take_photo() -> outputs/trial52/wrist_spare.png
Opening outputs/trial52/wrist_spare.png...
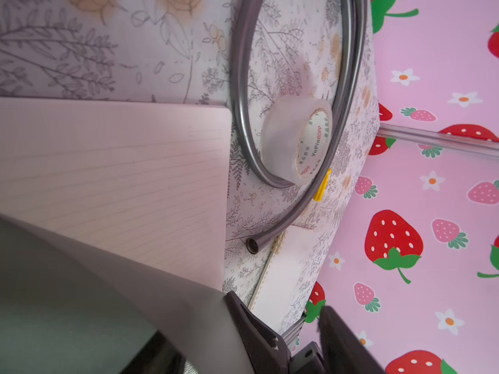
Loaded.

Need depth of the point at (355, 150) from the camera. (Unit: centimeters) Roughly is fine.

58 cm

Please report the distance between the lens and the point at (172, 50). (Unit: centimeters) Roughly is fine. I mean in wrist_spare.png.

15 cm

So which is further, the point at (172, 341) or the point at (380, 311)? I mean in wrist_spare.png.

the point at (380, 311)

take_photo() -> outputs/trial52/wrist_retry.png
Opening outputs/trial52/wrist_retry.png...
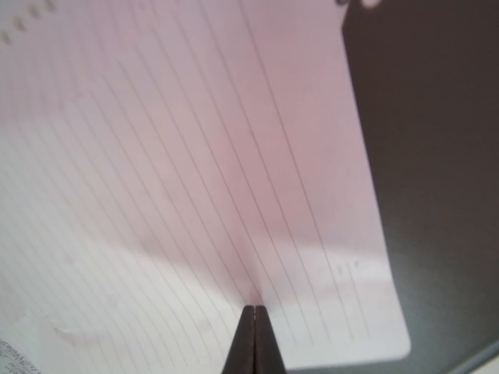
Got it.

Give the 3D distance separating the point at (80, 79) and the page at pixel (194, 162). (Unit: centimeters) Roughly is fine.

5 cm

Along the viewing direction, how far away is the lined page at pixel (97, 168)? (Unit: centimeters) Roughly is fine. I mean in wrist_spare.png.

14 cm

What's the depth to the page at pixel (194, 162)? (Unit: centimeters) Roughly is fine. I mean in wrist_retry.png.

9 cm

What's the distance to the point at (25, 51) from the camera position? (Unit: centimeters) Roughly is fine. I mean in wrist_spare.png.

10 cm

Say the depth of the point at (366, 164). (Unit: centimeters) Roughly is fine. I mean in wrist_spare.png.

76 cm

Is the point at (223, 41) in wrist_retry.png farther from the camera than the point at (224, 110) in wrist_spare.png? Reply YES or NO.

NO

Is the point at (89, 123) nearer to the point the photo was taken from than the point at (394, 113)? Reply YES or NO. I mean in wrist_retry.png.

NO

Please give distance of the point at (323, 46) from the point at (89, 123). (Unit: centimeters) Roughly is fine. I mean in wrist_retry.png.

9 cm

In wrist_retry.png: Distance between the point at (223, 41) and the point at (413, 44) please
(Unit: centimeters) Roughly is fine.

6 cm

